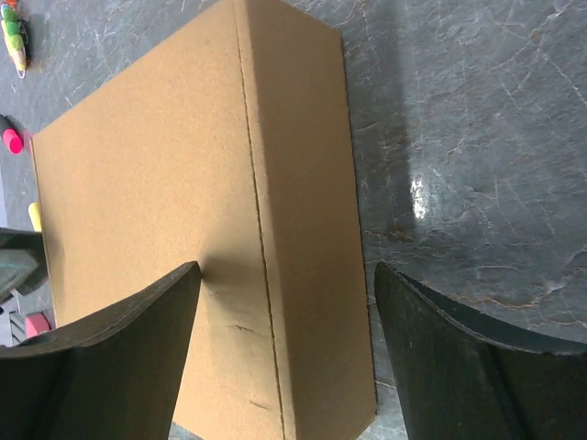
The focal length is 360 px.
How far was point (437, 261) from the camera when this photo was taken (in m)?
0.148

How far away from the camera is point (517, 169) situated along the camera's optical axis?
0.413 feet

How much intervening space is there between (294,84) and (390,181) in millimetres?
59

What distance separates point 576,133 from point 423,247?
2.56 inches

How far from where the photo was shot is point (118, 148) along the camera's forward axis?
0.612ft

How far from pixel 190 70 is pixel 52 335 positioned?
0.106 meters

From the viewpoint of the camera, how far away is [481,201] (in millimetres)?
135

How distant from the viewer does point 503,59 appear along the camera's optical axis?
125 mm

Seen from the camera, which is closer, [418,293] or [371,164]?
[418,293]

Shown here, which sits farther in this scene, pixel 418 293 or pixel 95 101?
pixel 95 101

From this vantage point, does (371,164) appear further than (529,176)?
Yes

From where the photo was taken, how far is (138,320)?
90 millimetres

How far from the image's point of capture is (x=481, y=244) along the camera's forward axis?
0.137 metres

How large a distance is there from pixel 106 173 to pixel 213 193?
97mm

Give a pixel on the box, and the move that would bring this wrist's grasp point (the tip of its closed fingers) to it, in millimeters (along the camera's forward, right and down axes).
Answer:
[156, 165], offset (15, -60, -46)

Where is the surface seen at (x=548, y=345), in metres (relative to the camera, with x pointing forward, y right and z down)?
(0.065, 0.047, 0.023)

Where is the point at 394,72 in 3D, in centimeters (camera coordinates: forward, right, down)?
(15.1, 4.4, -6.3)

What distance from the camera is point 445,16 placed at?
13.6cm
